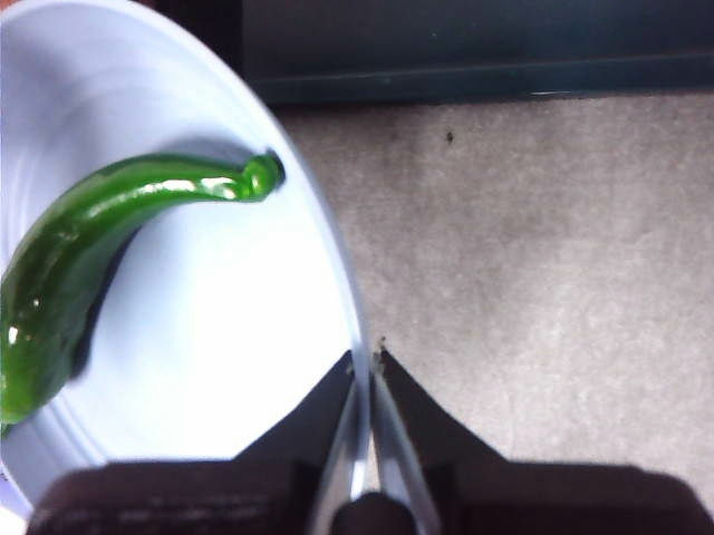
<question>Estimate the distance that separates point column 49, row 380 and the pepper at column 100, row 245.</question>
<answer>roughly 0.059 meters</answer>
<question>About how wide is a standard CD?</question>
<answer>About 12 centimetres</answer>
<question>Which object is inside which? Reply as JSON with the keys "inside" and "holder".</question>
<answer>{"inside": "green pepper", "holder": "white bowl"}</answer>
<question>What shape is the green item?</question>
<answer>Long and curved</answer>
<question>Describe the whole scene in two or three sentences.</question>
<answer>A shiny green pepper lies in a white bowl on the left side of the view. Dark gripper fingers are at the bottom, meeting at the bowl's rim. To the right is a plain greyish-brown surface, with a dark object along the top edge.</answer>
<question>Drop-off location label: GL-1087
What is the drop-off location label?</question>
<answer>The drop-off location label is GL-1087.</answer>
